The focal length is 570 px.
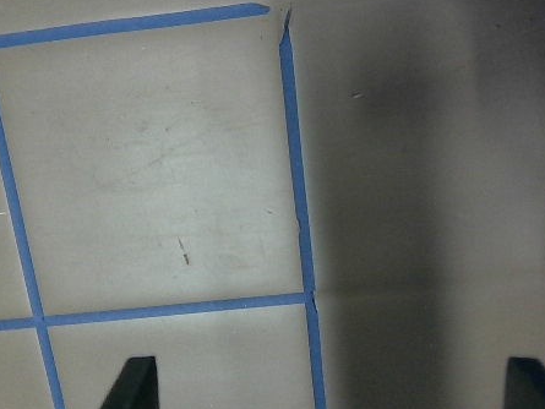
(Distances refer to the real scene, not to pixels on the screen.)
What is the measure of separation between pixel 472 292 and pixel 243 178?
21.1 centimetres

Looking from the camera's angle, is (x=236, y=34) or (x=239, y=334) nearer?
(x=236, y=34)

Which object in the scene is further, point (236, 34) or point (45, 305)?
point (45, 305)

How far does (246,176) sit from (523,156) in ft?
0.71

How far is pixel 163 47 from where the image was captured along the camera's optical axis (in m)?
0.43

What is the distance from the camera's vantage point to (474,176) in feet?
1.46

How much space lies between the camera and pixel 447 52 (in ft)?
1.39

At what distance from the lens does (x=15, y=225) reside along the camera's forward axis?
0.48 meters

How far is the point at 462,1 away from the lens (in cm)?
41.3

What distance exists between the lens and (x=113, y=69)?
43.9 cm

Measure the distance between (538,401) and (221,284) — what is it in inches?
14.66

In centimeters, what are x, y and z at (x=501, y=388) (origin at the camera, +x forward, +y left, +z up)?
(49.1, -19.7, -15.9)

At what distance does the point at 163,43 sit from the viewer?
17.01 inches

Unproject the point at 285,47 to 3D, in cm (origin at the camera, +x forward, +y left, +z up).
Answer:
(42.8, -1.0, 12.0)

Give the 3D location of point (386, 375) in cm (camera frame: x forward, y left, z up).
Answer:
(49.3, -9.8, -14.7)

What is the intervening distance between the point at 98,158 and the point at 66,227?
0.07m

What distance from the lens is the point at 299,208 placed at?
1.507ft

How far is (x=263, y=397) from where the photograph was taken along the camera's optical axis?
0.50 metres

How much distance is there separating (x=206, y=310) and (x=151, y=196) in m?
0.11

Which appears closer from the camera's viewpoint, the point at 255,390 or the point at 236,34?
the point at 236,34

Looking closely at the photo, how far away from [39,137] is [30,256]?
0.338 feet
